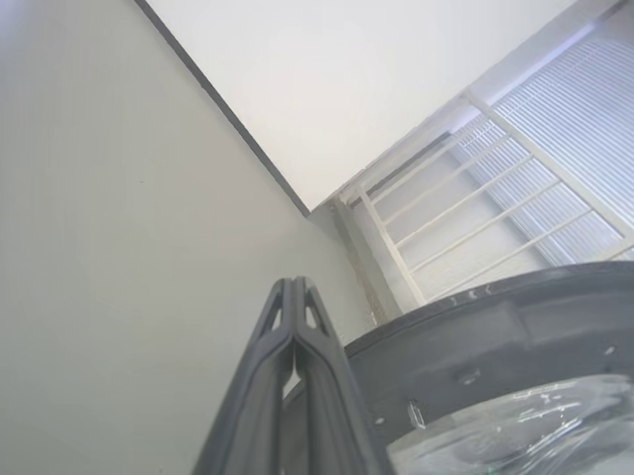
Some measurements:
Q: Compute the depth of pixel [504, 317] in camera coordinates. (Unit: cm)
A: about 20.5 centimeters
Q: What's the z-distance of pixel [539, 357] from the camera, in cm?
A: about 20.6 centimeters
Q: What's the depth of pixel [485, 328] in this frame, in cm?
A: about 20.6 centimeters
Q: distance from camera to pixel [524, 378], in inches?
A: about 8.6 inches
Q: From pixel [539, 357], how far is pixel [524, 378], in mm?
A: about 21 millimeters
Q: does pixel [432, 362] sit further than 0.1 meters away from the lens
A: yes
